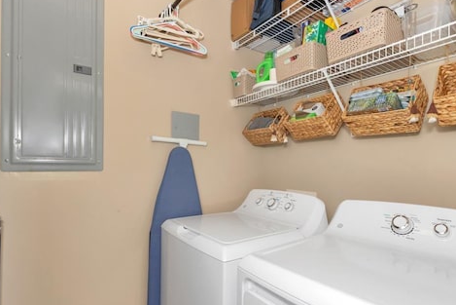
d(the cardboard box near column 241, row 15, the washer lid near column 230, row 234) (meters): 1.3
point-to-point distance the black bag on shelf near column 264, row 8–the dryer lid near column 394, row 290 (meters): 1.5
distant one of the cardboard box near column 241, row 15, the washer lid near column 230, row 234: cardboard box
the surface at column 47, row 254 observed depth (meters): 1.3
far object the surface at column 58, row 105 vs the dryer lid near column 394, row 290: surface at column 58, row 105
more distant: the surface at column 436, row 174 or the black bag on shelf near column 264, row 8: black bag on shelf near column 264, row 8
